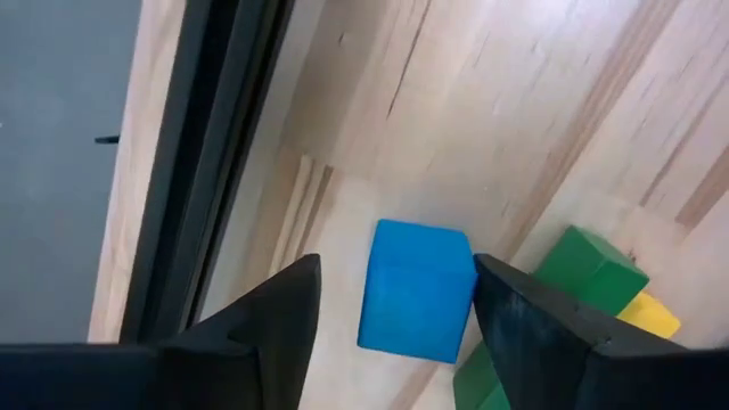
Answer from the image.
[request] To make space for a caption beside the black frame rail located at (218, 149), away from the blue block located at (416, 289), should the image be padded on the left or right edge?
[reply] left
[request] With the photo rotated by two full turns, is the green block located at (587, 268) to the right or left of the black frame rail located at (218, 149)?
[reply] right
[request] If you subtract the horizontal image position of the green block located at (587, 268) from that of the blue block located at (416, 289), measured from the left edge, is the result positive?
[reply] no
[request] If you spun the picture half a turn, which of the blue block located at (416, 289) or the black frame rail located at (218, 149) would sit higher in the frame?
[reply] the blue block
